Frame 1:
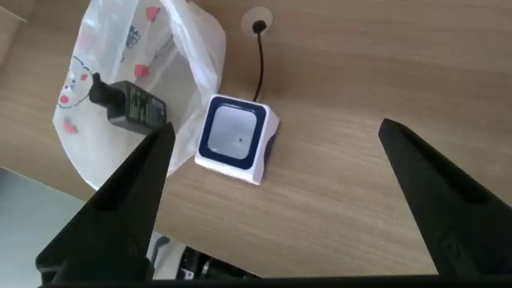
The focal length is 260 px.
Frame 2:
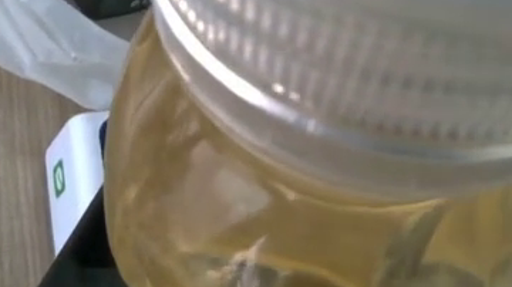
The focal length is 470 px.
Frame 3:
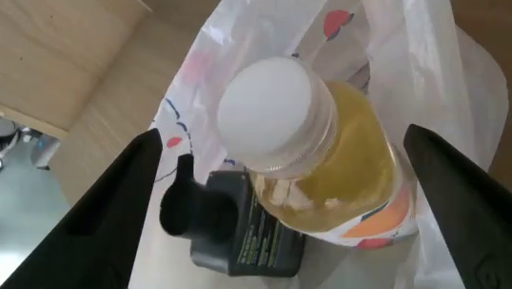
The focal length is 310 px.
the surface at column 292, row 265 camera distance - 236 mm
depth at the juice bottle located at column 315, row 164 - 108 mm
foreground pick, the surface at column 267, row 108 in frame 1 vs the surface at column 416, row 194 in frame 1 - The surface at column 416, row 194 in frame 1
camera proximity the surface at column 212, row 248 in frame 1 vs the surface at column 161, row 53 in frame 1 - The surface at column 212, row 248 in frame 1
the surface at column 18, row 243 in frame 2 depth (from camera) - 234 mm
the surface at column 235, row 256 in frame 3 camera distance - 180 mm
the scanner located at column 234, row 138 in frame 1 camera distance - 362 mm
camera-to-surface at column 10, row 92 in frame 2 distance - 265 mm
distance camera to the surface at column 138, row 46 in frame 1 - 475 mm
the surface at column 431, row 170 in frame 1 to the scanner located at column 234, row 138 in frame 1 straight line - 289 mm
